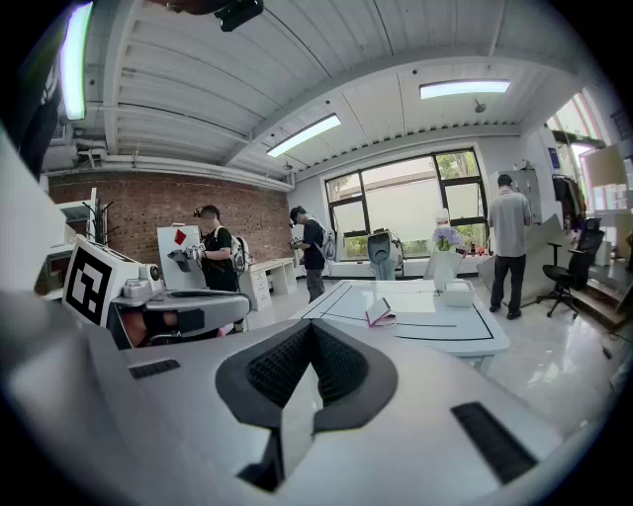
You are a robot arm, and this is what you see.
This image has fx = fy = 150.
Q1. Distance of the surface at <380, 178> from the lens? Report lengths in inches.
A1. Close to 121.5 in.

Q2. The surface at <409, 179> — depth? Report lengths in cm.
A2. About 274.6 cm.

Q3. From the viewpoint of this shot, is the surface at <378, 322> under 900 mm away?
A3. yes

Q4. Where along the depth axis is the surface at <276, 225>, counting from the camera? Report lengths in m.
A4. Roughly 3.767 m.

